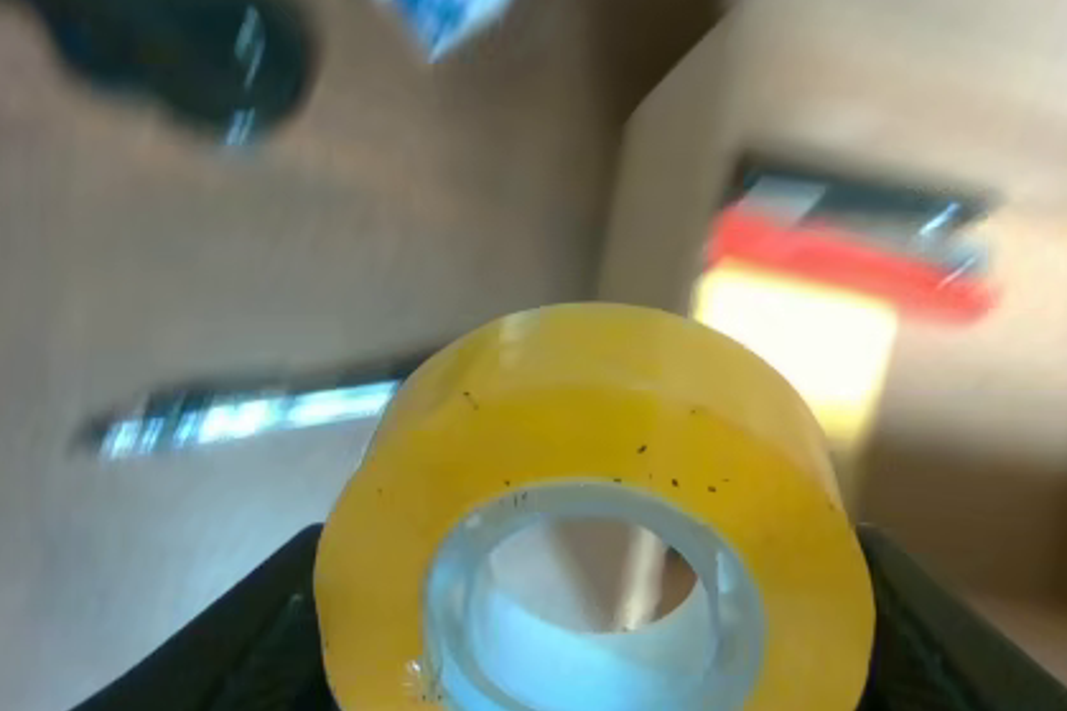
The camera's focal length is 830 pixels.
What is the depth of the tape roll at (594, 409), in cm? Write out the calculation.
Actual size ≈ 4.8 cm
Edge pixels: (329, 519), (846, 519)
Size in pixels = 846 − 329 = 517 px
Distance = focal length × actual size / size in pixels = 830 × 4.8 / 517 = 7.7 cm
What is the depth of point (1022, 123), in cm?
20.7
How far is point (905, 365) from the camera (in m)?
0.286
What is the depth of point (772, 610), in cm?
7.7
